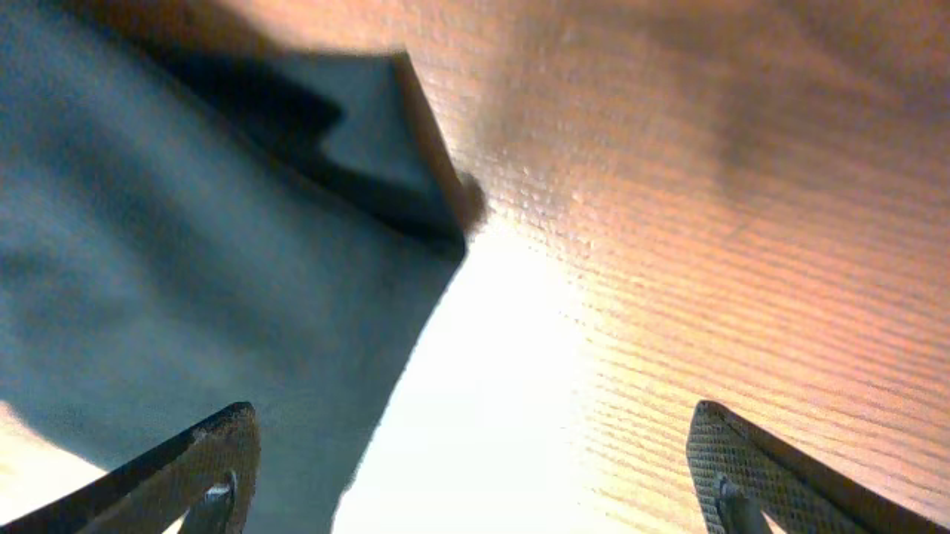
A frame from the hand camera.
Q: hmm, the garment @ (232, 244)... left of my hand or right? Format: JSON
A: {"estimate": "left"}
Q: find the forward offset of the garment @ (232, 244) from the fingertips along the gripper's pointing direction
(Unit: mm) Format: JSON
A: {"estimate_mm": 77}
